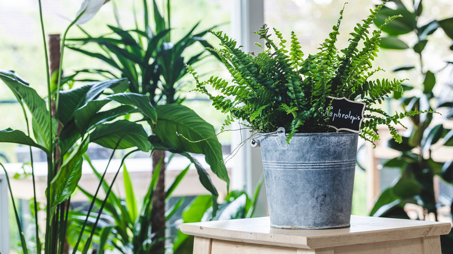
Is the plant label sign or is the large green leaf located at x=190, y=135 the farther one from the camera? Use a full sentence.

Of the plant label sign and the large green leaf located at x=190, y=135, the more distant from the viewpoint is the large green leaf.

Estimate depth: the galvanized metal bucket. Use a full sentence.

Measured from the camera, the galvanized metal bucket is 125 cm away.

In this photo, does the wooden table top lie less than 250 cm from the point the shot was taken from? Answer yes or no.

Yes.

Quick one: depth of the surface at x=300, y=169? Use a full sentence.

The estimated depth of the surface at x=300, y=169 from the camera is 126 cm.

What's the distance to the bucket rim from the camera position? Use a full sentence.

The camera sees the bucket rim at a depth of 125 cm.

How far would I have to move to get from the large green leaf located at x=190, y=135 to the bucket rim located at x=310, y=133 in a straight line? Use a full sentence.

Taking depth into account, the large green leaf located at x=190, y=135 and the bucket rim located at x=310, y=133 are 41 cm apart.

